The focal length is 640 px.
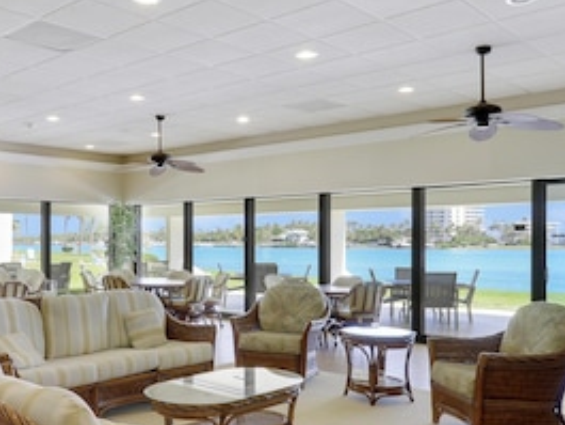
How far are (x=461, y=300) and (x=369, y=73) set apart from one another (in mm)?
3880

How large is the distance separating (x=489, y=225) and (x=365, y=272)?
2.11m

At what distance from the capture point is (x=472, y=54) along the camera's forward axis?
647 cm

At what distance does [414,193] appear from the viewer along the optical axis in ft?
31.2

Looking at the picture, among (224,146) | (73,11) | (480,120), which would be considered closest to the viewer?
(73,11)

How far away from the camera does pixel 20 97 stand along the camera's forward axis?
301 inches

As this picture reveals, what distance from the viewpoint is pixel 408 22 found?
5466mm

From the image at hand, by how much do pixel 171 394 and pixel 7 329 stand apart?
1.78 m

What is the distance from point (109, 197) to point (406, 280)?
6390mm

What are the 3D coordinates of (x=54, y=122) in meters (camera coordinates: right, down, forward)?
(-3.46, -1.34, 9.37)

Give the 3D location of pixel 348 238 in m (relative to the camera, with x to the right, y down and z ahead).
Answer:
(1.03, 0.43, 10.56)

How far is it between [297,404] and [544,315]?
2.20 metres

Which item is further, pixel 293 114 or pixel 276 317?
pixel 293 114

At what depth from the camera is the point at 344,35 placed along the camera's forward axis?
576 centimetres

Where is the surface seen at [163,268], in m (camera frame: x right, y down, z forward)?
(-2.47, 1.14, 12.83)

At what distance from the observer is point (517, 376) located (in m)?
4.74

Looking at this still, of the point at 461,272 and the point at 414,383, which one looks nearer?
the point at 414,383

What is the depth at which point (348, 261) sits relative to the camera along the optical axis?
34.7 ft

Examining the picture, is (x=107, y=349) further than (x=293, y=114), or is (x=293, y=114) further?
(x=293, y=114)

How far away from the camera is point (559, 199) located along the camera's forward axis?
835 cm

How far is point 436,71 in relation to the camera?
23.2 ft

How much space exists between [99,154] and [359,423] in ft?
29.9

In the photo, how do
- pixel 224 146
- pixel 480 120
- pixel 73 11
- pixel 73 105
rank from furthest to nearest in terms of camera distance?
pixel 224 146 → pixel 73 105 → pixel 480 120 → pixel 73 11
